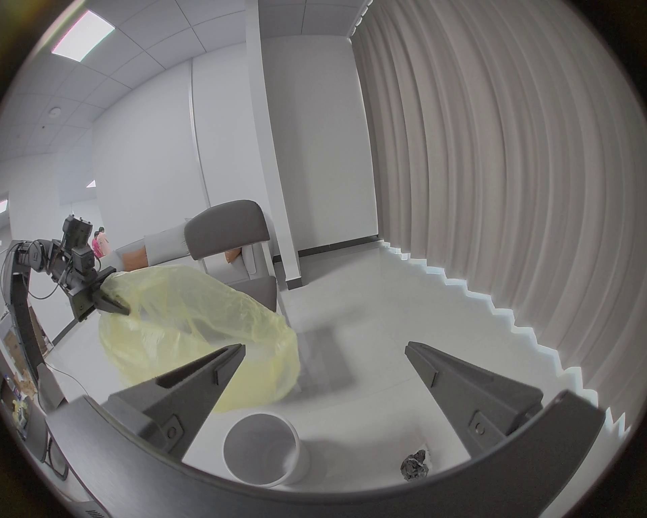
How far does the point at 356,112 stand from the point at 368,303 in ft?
7.09

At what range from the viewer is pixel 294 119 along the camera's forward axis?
1639mm

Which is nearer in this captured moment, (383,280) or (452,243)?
(452,243)

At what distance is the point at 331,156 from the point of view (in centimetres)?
186.8

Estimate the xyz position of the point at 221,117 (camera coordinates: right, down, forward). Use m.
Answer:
(-1.148, -1.601, 1.458)

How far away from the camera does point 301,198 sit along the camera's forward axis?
1970 mm

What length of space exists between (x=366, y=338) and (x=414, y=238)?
107.8 centimetres

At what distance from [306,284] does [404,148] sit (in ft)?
5.06

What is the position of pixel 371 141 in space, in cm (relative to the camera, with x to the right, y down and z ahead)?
(59.0, -142.8, 183.4)

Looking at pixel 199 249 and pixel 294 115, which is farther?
pixel 294 115

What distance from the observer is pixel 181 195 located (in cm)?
169.4

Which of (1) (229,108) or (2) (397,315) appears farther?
(1) (229,108)

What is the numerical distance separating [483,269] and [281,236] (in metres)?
1.47

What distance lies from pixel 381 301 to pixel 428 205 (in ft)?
2.94

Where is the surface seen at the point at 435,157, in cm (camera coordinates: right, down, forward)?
(84.2, -75.5, 105.4)

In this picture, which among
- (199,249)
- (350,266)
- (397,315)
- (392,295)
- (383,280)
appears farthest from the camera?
(350,266)

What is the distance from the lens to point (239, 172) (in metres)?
1.73

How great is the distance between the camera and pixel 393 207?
1.76 m

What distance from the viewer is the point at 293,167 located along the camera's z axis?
1832 millimetres

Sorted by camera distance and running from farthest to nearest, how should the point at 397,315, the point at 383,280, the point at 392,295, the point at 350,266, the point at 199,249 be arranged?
1. the point at 350,266
2. the point at 383,280
3. the point at 392,295
4. the point at 397,315
5. the point at 199,249

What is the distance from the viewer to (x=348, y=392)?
2.072ft

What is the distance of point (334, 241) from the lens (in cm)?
223.4

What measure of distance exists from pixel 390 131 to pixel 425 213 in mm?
910
